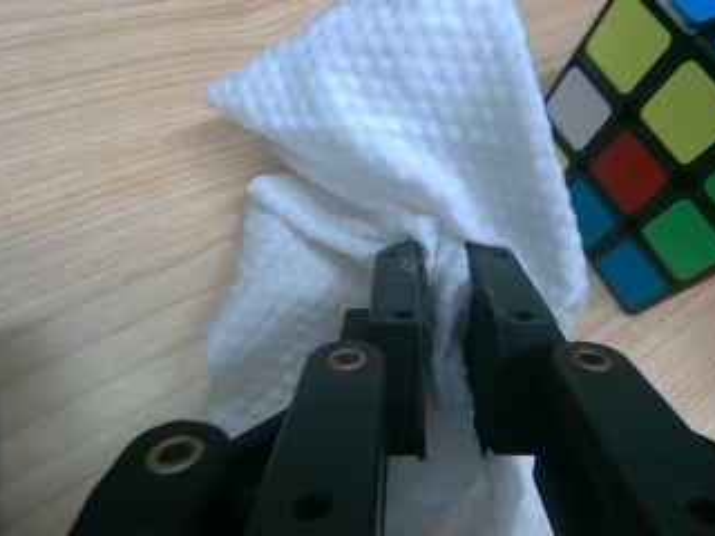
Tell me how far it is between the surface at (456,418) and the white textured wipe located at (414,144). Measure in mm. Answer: That's roughly 50 mm.
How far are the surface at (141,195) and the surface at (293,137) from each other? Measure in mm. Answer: About 47 mm, straight-line.
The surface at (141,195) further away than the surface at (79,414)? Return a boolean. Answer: true
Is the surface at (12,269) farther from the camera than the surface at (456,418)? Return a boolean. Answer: true
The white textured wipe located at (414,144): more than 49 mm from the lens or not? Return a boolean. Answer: true
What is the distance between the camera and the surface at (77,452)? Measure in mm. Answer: The surface at (77,452) sits about 95 mm away.
